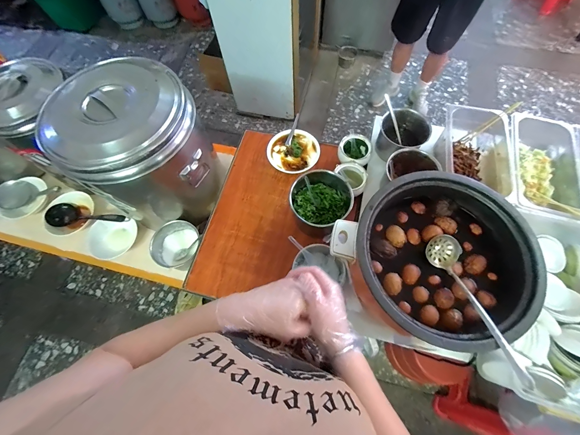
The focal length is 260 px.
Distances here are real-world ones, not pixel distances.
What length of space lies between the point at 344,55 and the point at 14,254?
271.2 cm

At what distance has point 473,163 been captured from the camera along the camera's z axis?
82.4 centimetres

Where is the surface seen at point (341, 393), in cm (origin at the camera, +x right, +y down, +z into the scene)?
(5.8, 19.7, 28.9)

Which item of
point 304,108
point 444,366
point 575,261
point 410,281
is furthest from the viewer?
point 304,108

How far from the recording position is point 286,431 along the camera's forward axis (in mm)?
234

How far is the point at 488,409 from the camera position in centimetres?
113.4

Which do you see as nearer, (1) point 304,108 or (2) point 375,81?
(2) point 375,81

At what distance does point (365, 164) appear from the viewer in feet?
2.754

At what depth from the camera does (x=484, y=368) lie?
0.614 m

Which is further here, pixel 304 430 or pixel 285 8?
pixel 285 8

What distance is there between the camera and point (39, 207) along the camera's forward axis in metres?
0.966

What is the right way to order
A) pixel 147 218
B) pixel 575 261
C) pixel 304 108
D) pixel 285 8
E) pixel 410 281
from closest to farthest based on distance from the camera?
pixel 410 281
pixel 575 261
pixel 147 218
pixel 285 8
pixel 304 108

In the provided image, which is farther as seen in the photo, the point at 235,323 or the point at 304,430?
the point at 235,323

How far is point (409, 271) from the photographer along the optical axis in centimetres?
57.1

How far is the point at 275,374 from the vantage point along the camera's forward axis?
29.2 cm

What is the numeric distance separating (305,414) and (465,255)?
50.7cm

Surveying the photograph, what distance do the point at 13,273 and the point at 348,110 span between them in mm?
2355

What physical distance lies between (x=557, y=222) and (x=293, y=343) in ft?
2.421

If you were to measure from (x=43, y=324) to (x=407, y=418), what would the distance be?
2016 millimetres

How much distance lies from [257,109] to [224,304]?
5.641 feet

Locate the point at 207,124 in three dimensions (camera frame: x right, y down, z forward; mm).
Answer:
(-624, -703, 1982)

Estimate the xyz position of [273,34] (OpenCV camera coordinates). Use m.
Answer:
(-0.093, -1.058, 1.516)

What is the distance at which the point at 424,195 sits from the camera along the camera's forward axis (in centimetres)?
65.6
